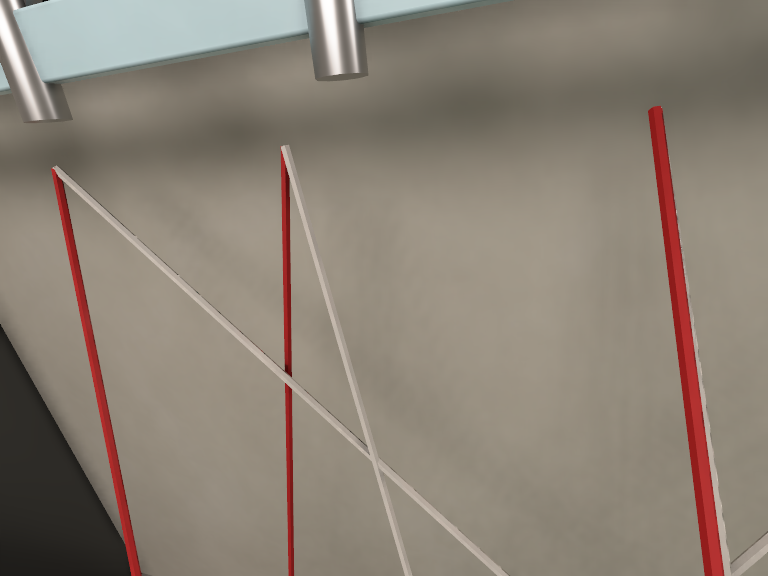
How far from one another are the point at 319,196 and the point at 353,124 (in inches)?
2.71

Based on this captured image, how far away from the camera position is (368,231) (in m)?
0.366

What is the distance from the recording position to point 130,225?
1.448ft

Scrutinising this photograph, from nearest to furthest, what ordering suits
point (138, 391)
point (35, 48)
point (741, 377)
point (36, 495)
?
point (35, 48)
point (741, 377)
point (138, 391)
point (36, 495)

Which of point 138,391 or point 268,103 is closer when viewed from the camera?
point 268,103

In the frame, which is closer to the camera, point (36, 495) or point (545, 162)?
point (545, 162)

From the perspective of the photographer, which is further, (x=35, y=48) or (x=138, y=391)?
(x=138, y=391)

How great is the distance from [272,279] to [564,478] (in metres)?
0.358

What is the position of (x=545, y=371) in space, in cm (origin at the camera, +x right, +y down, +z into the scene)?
(14.6, 7.6, 37.5)

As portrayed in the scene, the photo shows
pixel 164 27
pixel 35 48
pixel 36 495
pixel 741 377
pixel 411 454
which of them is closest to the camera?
pixel 164 27

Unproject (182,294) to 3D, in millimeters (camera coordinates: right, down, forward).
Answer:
(-225, 7, 463)

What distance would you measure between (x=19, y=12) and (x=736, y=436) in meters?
0.567

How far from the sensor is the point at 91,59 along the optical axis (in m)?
0.209

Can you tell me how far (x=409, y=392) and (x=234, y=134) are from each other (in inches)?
11.70

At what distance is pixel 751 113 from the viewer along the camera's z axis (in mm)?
257

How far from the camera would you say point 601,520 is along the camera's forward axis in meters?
0.431

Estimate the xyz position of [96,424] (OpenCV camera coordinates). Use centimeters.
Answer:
(-43.8, 20.8, 63.2)

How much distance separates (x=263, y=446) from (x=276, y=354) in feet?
0.516

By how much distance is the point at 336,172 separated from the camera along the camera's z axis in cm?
35.1

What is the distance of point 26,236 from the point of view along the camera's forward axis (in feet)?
1.625

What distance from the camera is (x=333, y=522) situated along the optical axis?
0.566 m

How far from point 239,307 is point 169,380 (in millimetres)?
179

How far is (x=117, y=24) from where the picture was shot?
197mm
